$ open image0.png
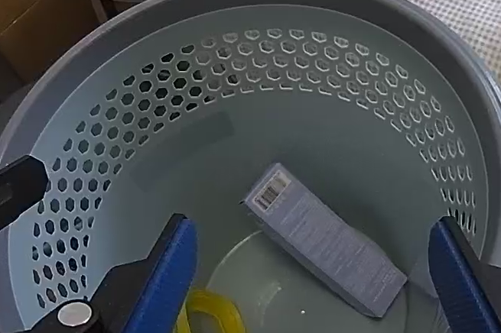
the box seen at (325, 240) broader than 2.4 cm Yes.
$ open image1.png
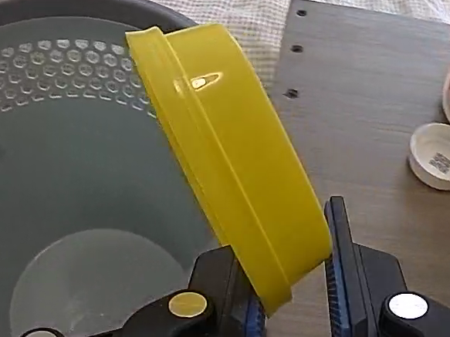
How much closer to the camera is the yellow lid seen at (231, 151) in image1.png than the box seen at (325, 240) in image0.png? 31.8 cm.
